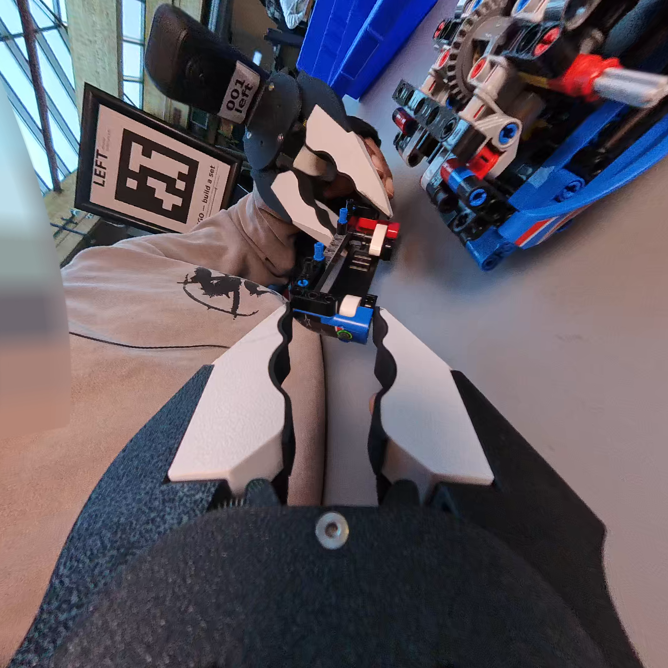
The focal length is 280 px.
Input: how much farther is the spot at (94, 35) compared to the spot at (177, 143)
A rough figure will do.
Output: About 121 inches.
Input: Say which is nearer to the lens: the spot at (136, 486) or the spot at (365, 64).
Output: The spot at (136, 486).
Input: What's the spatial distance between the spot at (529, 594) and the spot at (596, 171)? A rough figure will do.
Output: About 5 inches.
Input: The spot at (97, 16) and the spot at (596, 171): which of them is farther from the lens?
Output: The spot at (97, 16).
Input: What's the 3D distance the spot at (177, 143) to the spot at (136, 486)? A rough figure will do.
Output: About 32 inches.
